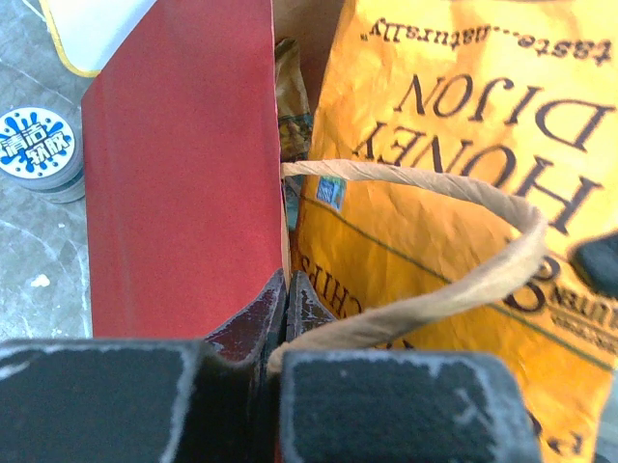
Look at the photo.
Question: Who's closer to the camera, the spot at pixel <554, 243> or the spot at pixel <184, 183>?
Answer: the spot at pixel <554, 243>

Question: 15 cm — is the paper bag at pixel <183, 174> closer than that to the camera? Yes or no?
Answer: no

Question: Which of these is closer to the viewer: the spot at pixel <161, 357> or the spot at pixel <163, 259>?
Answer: the spot at pixel <161, 357>

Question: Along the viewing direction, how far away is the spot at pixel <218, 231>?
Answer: 18.4 cm

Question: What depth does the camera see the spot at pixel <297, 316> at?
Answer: 9.6 cm

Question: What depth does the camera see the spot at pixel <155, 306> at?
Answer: 23.3 cm

